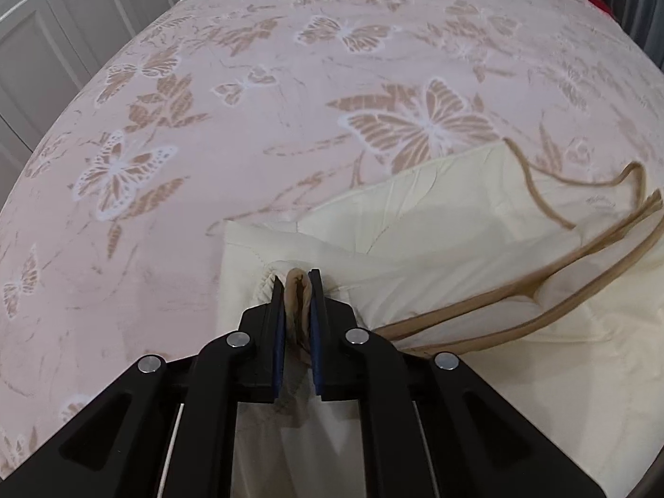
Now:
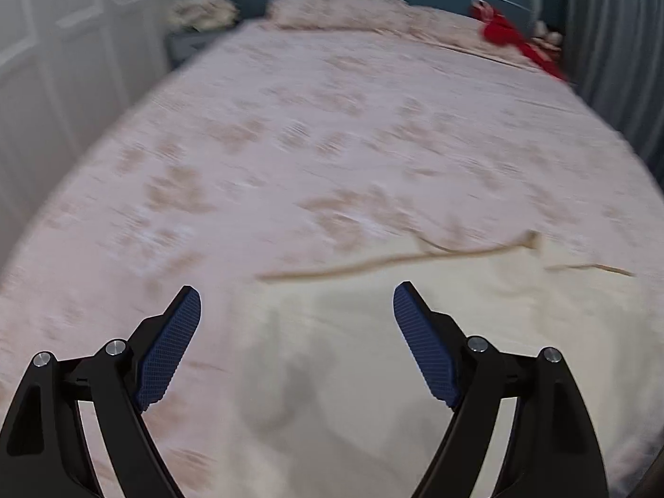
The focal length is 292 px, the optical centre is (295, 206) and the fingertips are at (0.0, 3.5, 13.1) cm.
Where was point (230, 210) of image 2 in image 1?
[228, 116]
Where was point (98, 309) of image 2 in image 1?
[51, 269]
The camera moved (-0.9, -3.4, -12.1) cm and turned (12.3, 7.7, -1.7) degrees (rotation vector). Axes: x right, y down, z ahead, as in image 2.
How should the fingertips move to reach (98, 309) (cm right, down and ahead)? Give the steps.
In image 1: (51, 269)
Lens distortion: too large to triangulate
Depth ≈ 25.7 cm
Right of the camera ≈ -22.2 cm
Down from the camera ≈ 11.6 cm
From the fingertips = (right, down, depth) − fingertips = (-22.2, 11.6, 25.7) − (0.0, 3.5, 13.1) = (-22.2, 8.1, 12.6) cm
If I closed now, would that point be between the fingertips? no
